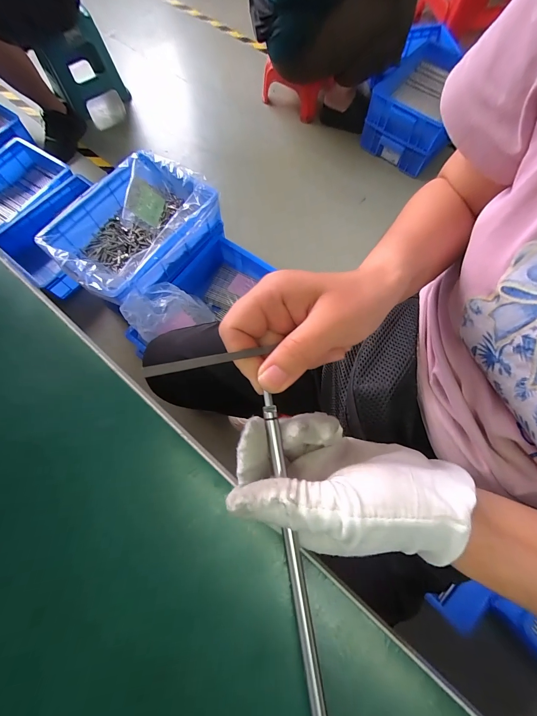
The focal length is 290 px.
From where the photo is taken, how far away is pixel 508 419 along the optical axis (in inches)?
8.95

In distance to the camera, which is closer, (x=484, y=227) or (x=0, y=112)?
(x=484, y=227)

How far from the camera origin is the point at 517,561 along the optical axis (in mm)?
151

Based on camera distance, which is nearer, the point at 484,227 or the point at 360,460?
the point at 360,460

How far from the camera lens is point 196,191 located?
75.0cm

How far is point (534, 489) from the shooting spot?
23.5cm

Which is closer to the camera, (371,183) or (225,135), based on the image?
(225,135)

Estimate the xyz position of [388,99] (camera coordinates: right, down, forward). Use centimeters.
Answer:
(42.2, -91.0, 103.2)

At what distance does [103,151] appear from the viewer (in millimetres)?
1176

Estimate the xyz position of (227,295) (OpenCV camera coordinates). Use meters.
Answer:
(-0.122, -0.188, 0.876)

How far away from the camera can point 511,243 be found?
0.180 metres

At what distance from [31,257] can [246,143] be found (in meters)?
0.890

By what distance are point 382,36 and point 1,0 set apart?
1.090 metres

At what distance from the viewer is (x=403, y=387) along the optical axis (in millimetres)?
278

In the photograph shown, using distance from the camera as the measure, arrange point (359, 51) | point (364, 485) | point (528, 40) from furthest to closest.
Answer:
point (359, 51) → point (528, 40) → point (364, 485)

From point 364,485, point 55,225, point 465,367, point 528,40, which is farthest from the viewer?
point 55,225

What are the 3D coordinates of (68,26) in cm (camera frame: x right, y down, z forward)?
(-61.7, -102.1, 90.3)

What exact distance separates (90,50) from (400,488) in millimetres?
1562

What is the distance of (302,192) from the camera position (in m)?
1.383

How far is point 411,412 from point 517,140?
216 millimetres

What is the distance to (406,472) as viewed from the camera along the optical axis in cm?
15.3

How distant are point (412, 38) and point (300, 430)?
189.1 centimetres

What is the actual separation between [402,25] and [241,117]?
0.610 m
